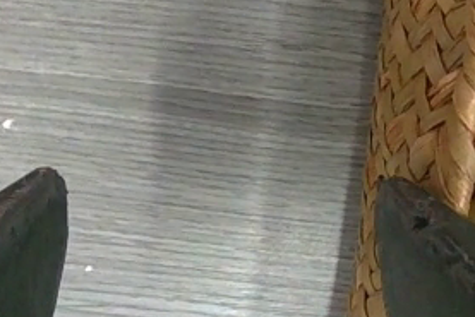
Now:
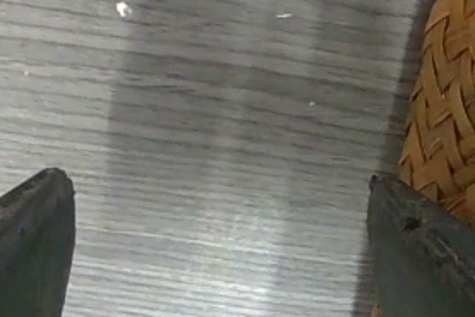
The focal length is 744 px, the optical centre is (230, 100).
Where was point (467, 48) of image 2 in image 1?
out of view
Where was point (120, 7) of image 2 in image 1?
out of view
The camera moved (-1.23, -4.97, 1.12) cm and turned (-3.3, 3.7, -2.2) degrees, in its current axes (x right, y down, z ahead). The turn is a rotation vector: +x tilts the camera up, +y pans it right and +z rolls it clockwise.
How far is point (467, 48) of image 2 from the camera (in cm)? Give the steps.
Match in image 1: out of view, so can't triangulate
Depth by eye ≈ 14.6 cm
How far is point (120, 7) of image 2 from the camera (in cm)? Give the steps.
Match in image 1: out of view, so can't triangulate
Depth by eye ≈ 16.7 cm
